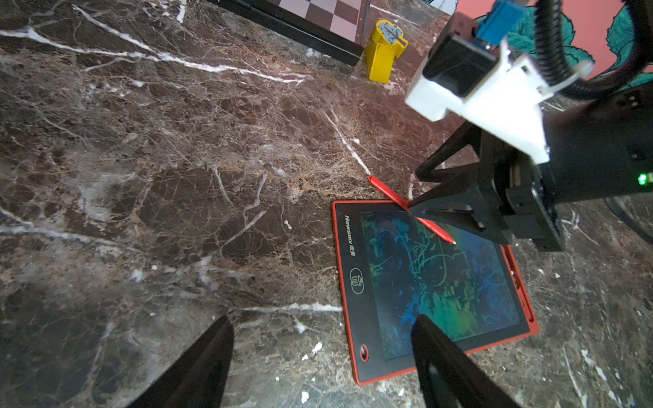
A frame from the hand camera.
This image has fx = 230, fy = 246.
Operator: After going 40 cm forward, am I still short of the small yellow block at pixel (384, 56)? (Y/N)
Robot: N.
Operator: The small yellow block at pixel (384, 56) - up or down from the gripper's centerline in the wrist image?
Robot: up
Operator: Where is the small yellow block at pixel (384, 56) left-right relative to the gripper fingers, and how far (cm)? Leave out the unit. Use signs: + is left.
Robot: -8.2
